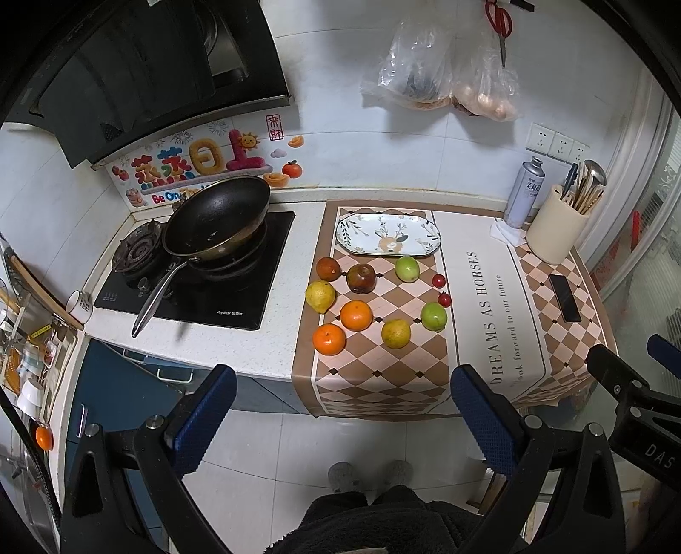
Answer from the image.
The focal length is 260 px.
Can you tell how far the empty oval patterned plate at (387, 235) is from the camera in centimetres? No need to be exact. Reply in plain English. The empty oval patterned plate at (387, 235) sits 69 centimeters from the camera.
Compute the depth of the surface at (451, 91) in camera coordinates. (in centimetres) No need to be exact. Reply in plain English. The range from the camera to the surface at (451, 91) is 45 centimeters.
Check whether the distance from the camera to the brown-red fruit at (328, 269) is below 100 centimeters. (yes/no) Yes
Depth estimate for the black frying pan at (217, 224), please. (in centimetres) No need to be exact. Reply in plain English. From the lens, the black frying pan at (217, 224) is about 68 centimeters away.
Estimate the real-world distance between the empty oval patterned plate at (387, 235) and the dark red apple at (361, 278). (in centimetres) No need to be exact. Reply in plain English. The segment joining the empty oval patterned plate at (387, 235) and the dark red apple at (361, 278) has a length of 20 centimeters.
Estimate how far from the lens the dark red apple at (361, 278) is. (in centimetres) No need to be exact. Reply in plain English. From where the picture was taken, the dark red apple at (361, 278) is about 55 centimeters away.
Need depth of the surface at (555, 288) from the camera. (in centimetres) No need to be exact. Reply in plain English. The surface at (555, 288) lies at roughly 55 centimeters from the camera.
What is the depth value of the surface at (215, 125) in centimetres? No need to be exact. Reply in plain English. The estimated depth of the surface at (215, 125) from the camera is 59 centimeters.
